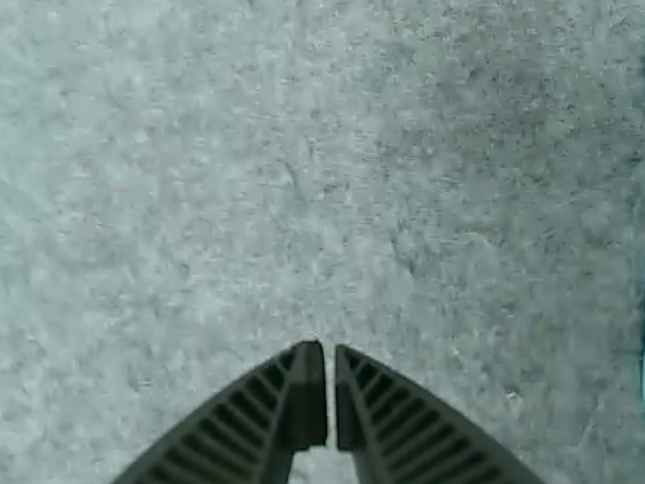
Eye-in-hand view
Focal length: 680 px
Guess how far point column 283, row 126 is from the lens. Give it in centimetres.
~29.9 cm
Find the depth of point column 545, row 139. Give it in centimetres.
~28.1 cm
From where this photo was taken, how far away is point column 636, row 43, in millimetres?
~280 mm
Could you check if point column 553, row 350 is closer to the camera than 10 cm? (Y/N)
N
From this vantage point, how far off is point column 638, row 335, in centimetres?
~26.5 cm
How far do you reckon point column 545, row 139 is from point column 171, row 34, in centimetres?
~17.1 cm
